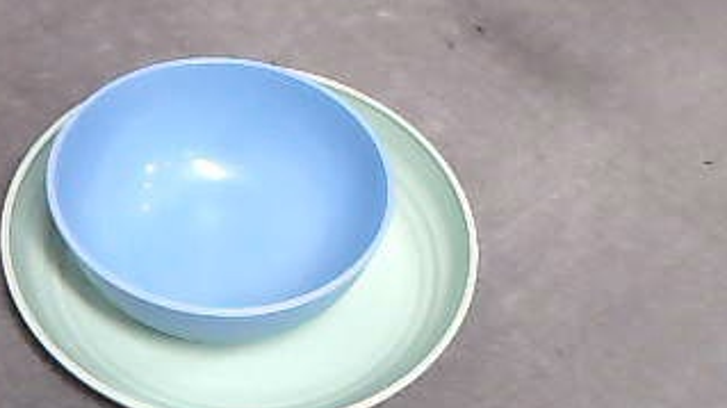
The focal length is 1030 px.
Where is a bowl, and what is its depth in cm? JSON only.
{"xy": [217, 194], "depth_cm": 47.3}
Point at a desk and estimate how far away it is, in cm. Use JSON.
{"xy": [705, 83], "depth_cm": 59.8}
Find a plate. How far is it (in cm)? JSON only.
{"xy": [409, 290], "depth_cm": 46.0}
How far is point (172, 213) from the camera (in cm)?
46.2
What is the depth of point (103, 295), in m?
0.410
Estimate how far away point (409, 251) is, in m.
0.474
